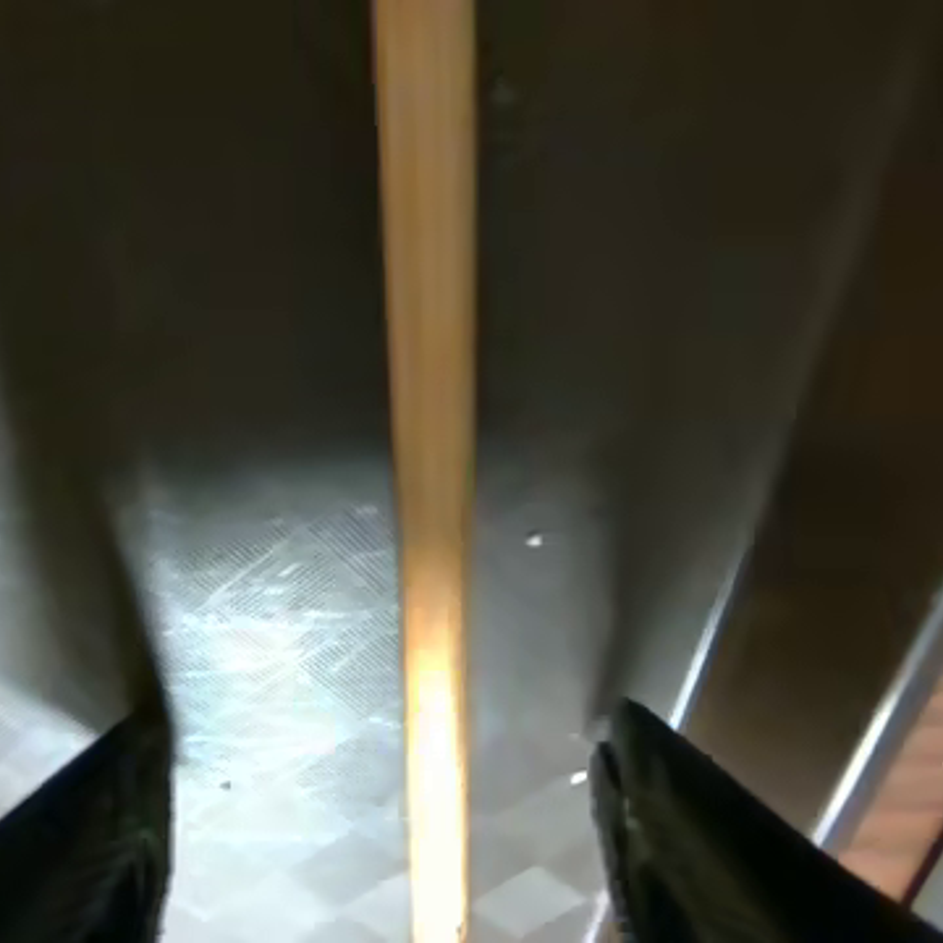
To face the stick near <425, 394> head-on, the hand should translate 5 mm right and 46 mm up.
